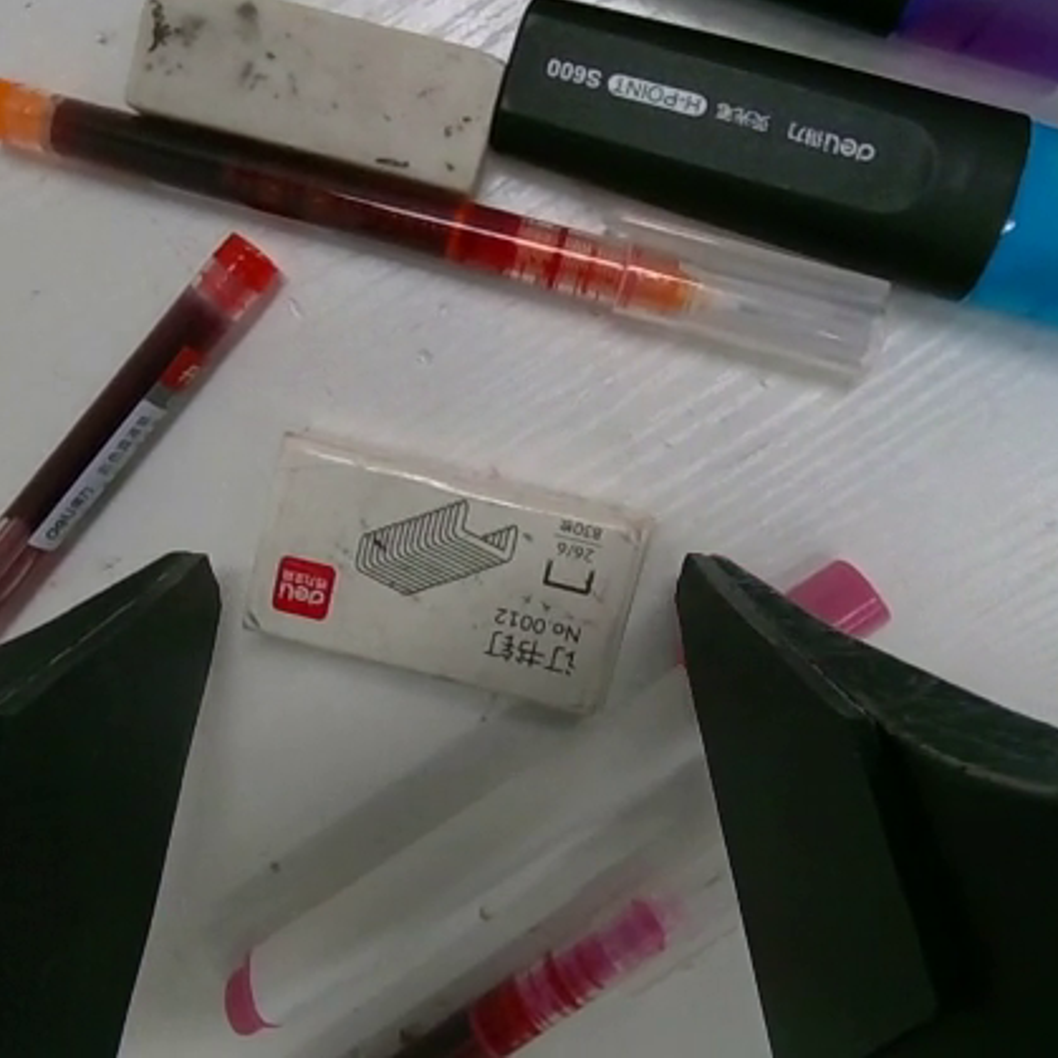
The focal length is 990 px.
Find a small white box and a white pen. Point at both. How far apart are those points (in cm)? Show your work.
Small white box: at (450, 571), depth ≈ 15.6 cm
White pen: at (475, 857), depth ≈ 15.9 cm
Gap in the image plane ≈ 4.7 cm
Depth gap = 15.9 − 15.6 = 0.3 cm
Distance = √(gap in the image plane² + depth gap²) = √(4.7² + 0.3²) = 4.7 cm
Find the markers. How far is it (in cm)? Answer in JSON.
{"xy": [778, 112], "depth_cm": 13.8}
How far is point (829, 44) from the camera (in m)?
0.148
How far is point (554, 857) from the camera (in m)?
0.159
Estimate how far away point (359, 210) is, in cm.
14.8
